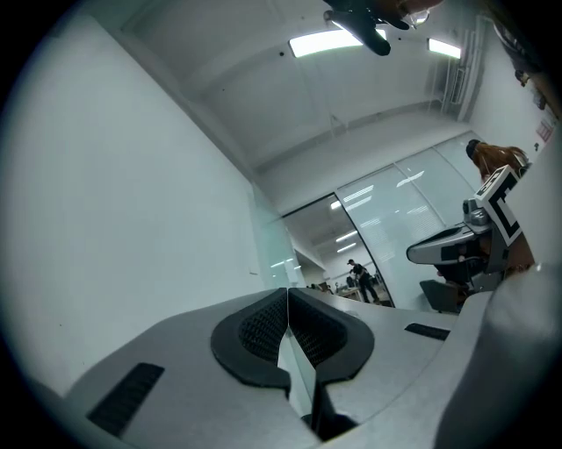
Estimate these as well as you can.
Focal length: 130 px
**Question:** What's the range from the camera to the spot at pixel (316, 273)? Don't use digits.
**Answer:** Five hundred ninety centimetres

**Question:** Camera-to-spot at pixel (360, 206) range? Don't use digits.
**Answer:** One hundred sixty-six centimetres

**Question:** How far does the spot at pixel (361, 170) lie from the point of view of this shot? Don't use digits.
**Answer:** One hundred eighty centimetres

**Question:** i need the depth for the spot at pixel (246, 174)
Don't use digits.
**Answer:** Two hundred sixteen centimetres

**Question:** Which object, the spot at pixel (280, 110) or the spot at pixel (349, 241), has more distance to the camera?
**Answer:** The spot at pixel (349, 241)

**Question:** Estimate how far from the lens the spot at pixel (333, 166) is. Don't use digits.
**Answer:** Two hundred two centimetres

**Question:** Roughly how far is the spot at pixel (361, 170) from the spot at pixel (360, 206) in the actual scene? Don't use digits.
**Answer:** Sixty-three centimetres

**Question:** How far are the spot at pixel (316, 273) and the spot at pixel (280, 110) from each other? Don't use digits.
**Answer:** Six hundred seven centimetres

